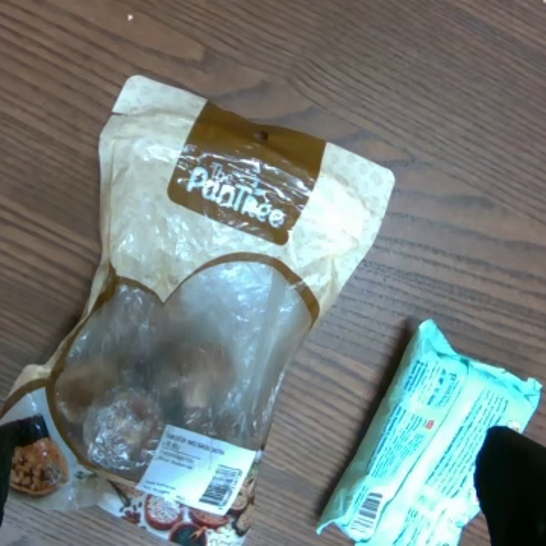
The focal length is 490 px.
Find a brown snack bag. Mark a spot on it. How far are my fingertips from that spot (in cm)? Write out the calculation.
Where the fingertips would meet: at (233, 448), depth ≈ 9.5 cm
Brown snack bag: at (244, 205), depth ≈ 25.2 cm
Ahead = object depth − fingertip depth = 25.2 − 9.5 = 15.7 cm
Right of the fingertips ≈ 0.4 cm
Down from the fingertips ≈ -6.9 cm
Straight-line distance = √(ahead² + right² + down²) = √(15.7² + 0.4² + (-6.9)²) = 17.2 cm
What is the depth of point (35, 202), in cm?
26.4
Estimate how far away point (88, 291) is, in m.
0.27
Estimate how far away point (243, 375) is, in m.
0.25
